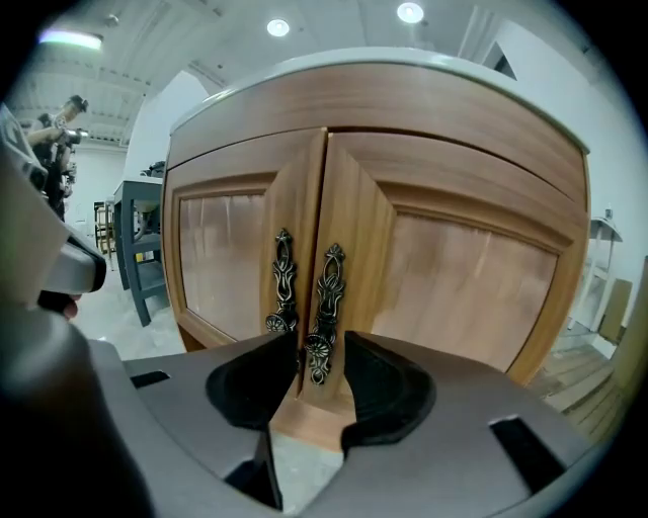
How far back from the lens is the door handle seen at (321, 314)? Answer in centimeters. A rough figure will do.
Around 11 centimeters.
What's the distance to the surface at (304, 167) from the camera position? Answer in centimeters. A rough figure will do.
10 centimeters, roughly.
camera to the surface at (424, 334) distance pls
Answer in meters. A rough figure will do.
It's about 0.10 meters away.
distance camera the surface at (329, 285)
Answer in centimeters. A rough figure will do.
It's 11 centimeters away.
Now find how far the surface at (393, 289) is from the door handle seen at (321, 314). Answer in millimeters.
Roughly 57 millimeters in a straight line.
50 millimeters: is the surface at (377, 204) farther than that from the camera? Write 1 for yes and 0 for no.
1
